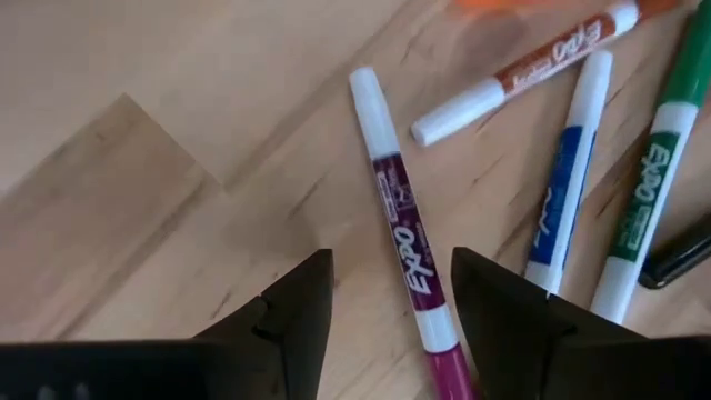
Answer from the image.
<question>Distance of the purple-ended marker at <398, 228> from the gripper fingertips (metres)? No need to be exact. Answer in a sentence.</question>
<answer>Distance from the claw tips to the purple-ended marker at <398, 228> is estimated at 0.01 m.</answer>
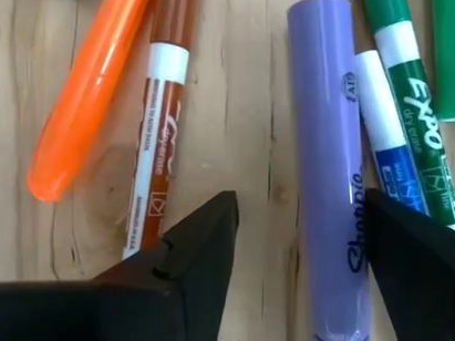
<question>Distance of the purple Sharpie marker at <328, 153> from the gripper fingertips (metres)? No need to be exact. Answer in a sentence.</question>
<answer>Distance from the claw tips to the purple Sharpie marker at <328, 153> is estimated at 0.02 m.</answer>
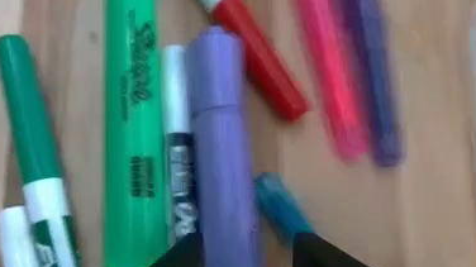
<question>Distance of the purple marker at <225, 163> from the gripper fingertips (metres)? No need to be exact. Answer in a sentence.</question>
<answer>Distance from the claw tips to the purple marker at <225, 163> is estimated at 0.03 m.</answer>
